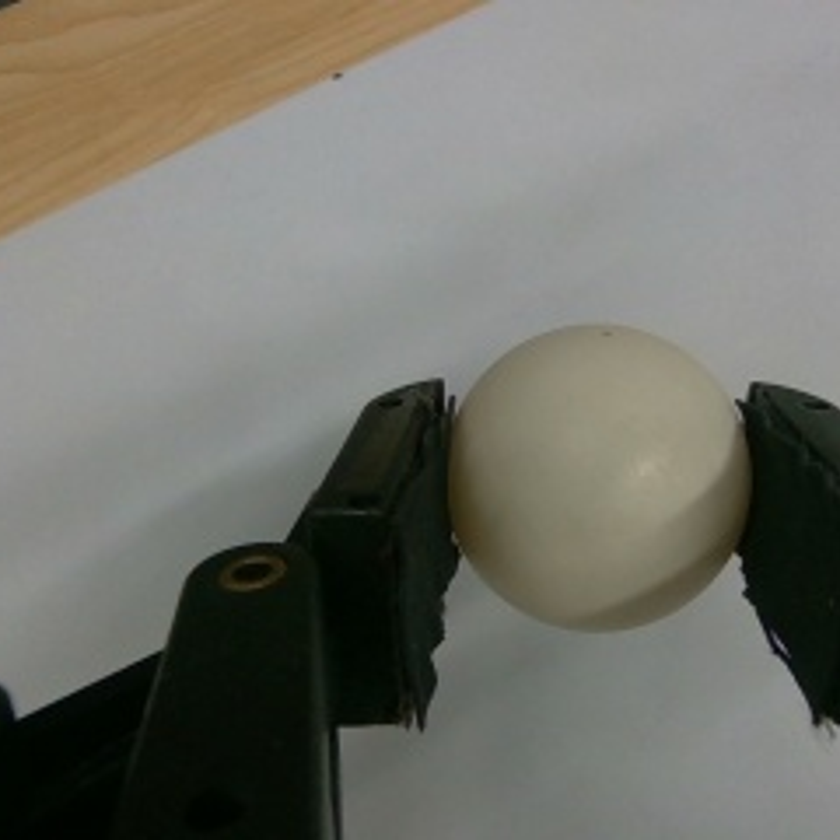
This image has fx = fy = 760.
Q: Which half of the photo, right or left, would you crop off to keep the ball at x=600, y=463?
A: Left
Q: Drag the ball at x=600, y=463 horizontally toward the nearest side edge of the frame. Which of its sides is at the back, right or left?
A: Left
